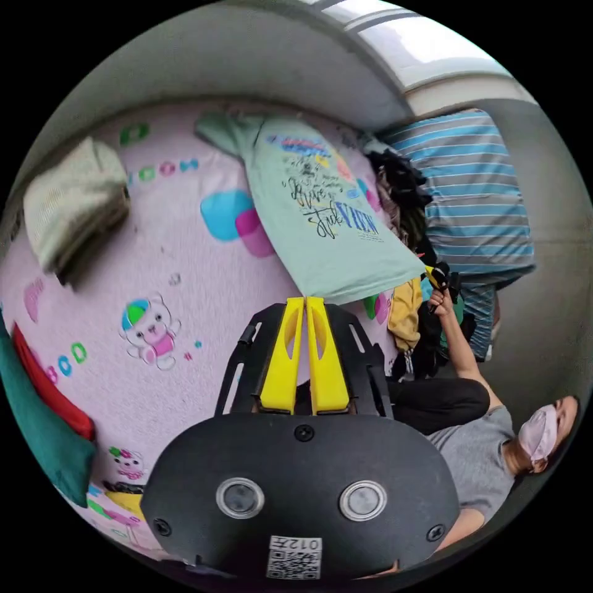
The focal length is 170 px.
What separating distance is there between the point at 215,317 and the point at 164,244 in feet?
0.645

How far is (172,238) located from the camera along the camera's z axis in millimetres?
302

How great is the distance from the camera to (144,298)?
26.8cm

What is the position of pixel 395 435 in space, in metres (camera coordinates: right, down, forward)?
(0.033, 0.045, 0.043)

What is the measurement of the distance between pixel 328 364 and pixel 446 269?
4.792 feet

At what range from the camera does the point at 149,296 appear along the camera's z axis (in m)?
0.274

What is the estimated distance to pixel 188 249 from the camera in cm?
32.3

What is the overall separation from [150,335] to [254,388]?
0.346 metres

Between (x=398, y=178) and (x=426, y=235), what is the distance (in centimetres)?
57.7

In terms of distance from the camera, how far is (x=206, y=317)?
34.3 cm

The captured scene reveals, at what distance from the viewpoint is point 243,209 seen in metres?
0.397

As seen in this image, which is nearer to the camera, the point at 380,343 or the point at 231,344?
the point at 231,344

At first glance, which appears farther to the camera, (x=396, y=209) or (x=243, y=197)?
(x=396, y=209)

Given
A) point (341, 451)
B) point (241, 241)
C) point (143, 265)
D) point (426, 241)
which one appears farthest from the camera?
point (426, 241)

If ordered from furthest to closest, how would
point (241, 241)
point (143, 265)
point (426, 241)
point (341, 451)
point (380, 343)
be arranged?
1. point (426, 241)
2. point (380, 343)
3. point (241, 241)
4. point (143, 265)
5. point (341, 451)

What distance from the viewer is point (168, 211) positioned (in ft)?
0.959

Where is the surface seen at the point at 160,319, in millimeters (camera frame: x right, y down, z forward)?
(-277, 34, 286)

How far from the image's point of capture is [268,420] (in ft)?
0.164

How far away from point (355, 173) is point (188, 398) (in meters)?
1.129

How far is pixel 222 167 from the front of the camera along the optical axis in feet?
1.180

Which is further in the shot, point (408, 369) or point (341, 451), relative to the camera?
point (408, 369)

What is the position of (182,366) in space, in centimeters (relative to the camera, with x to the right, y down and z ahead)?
(-24.3, 13.6, 30.6)

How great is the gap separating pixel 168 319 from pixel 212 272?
136mm
